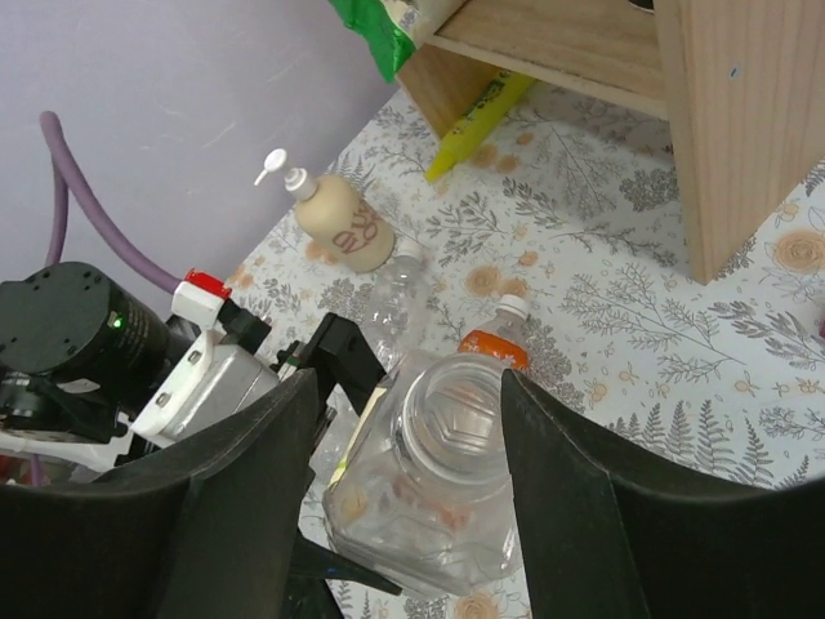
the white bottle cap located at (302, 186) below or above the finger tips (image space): above
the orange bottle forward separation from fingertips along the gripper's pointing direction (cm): 20.3
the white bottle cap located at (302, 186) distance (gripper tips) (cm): 45.0
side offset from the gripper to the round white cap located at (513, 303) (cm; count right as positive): 9.7
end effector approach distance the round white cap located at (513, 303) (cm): 24.0
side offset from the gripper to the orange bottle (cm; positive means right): 8.0
